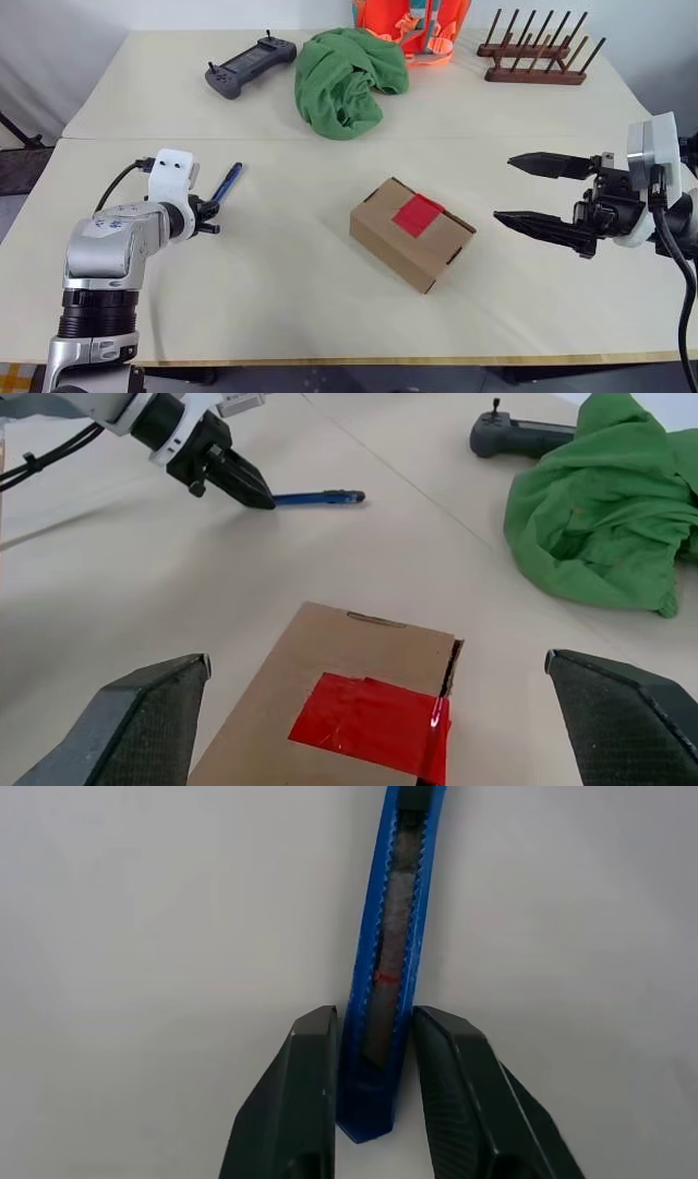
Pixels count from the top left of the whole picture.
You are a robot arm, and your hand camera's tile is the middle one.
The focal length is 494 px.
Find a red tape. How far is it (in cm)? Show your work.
Position in the image: (373, 717)
Edge pixels: (310, 697), (448, 747)
Span in pixels = √((448 − 310)² + (747 − 697)²) = 147 px
True span ≈ 6.8 cm
Distance from the camera = focal length × true span ÷ span in pixels = 494 × 6.8 ÷ 147 = 22.9 cm
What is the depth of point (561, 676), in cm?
9.8
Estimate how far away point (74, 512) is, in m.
0.465
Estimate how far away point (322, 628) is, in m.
0.278
